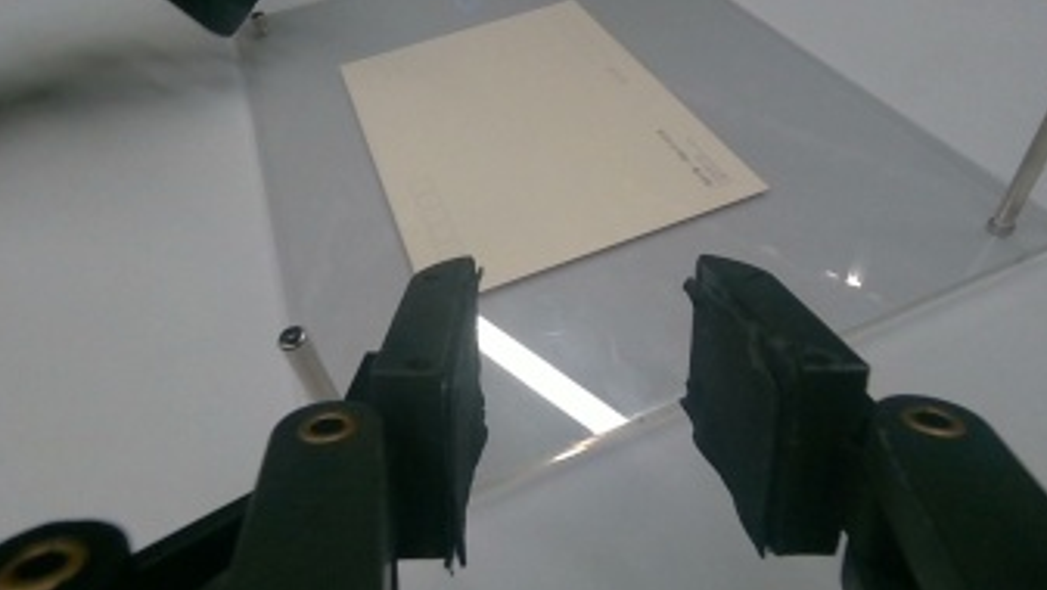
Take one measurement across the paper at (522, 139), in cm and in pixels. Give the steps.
Actual size ≈ 13.2 cm
Edges: (386, 188), (664, 89)
Size in pixels = √((664 − 386)² + (188 − 89)²) = 295 px
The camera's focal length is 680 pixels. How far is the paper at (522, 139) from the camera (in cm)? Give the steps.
Depth = focal length × actual size ÷ size in pixels = 680 × 13.2 ÷ 295 = 30.4 cm
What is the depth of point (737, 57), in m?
0.318
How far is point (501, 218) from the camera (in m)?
0.258
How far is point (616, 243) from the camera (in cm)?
24.2
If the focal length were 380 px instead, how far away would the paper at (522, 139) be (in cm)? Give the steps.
Depth = focal length × actual size ÷ size in pixels = 380 × 13.2 ÷ 295 = 17.0 cm
